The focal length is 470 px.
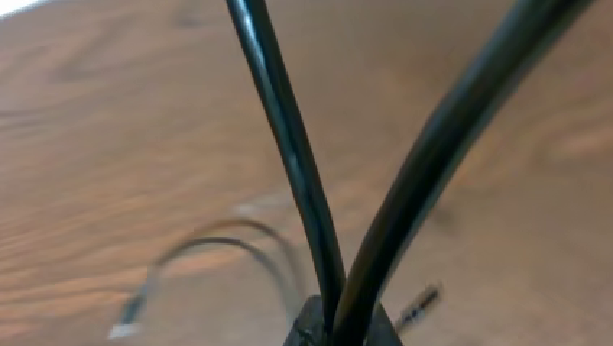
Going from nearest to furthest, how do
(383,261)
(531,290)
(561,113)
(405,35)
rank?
(383,261) < (531,290) < (561,113) < (405,35)

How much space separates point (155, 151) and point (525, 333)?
36.1 centimetres

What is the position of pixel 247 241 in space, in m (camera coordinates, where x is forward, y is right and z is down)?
(0.418, -0.051, 0.060)

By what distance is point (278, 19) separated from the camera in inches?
18.38

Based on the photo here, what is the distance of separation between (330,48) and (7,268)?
0.375m

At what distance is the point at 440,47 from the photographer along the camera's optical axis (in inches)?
16.67

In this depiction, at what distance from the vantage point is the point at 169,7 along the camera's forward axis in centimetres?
49.8

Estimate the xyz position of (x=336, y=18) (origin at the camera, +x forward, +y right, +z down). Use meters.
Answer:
(0.453, 0.030, -0.151)

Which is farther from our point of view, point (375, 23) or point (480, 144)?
point (375, 23)

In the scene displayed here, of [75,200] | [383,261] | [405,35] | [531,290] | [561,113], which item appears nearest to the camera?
[383,261]

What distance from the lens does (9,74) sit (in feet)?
1.707

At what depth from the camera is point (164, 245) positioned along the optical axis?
434mm

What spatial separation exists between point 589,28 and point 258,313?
38.0cm

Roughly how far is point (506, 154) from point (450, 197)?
6.0 centimetres

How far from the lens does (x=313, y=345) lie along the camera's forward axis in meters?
0.073

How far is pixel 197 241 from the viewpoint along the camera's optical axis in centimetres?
42.8

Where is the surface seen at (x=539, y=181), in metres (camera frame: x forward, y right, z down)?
(0.376, 0.192, 0.007)

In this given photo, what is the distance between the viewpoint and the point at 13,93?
51.3 cm

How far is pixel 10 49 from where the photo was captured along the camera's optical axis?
1.734 feet

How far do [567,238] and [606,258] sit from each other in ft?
0.103

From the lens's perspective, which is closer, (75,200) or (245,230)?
(245,230)

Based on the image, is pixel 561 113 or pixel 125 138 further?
pixel 125 138

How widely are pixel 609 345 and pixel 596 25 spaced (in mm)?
266
